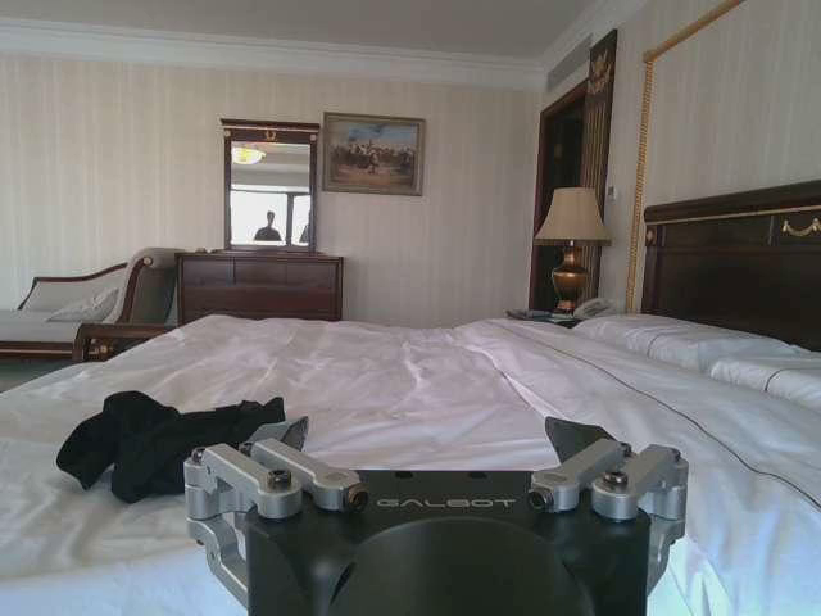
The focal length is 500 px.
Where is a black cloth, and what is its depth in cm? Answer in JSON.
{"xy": [137, 435], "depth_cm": 63.8}
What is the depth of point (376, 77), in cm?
368.1
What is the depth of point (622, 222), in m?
2.619
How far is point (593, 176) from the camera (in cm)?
292.9
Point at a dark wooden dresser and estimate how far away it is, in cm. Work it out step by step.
Position in the image: (249, 285)
Edge pixels: (179, 288), (342, 284)
Size in the image = sqrt((342 - 179)^2 + (288 - 284)^2) = 163 px
True size ≈ 106.5 cm
Depth = focal length * true size / size in the image = 500 * 106.5 / 163 = 326.7 cm
